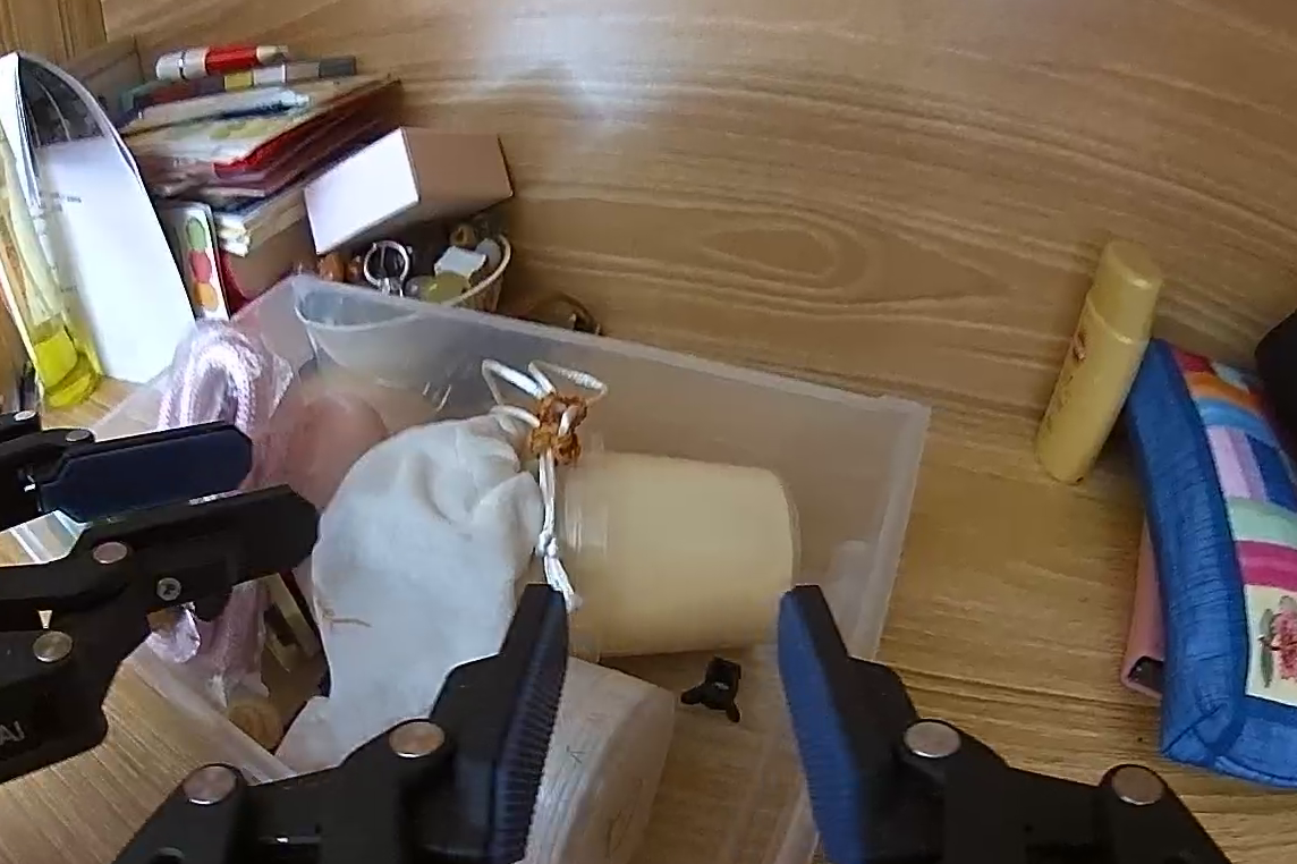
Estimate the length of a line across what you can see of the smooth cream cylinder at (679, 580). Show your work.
Physical size ≈ 5.3 cm
Endpoints: (676, 458), (681, 652)
Size in pixels = √((681 - 676)² + (652 - 458)²) = 194 px
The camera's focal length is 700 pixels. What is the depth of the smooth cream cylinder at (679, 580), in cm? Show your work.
Depth = focal length · physical size / size in pixels = 700 · 5.3 / 194 = 19.1 cm
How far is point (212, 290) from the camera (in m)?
0.28
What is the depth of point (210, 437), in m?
0.15
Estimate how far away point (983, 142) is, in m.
0.25
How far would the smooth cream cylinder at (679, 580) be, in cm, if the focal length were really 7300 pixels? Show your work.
Depth = focal length · physical size / size in pixels = 7300 · 5.3 / 194 = 199.4 cm
